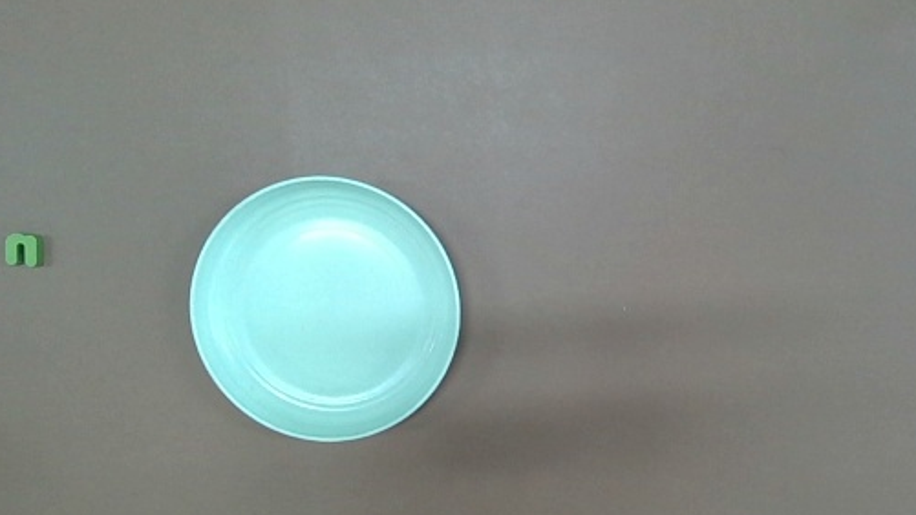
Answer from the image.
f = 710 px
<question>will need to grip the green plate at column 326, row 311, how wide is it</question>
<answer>7.9 inches</answer>
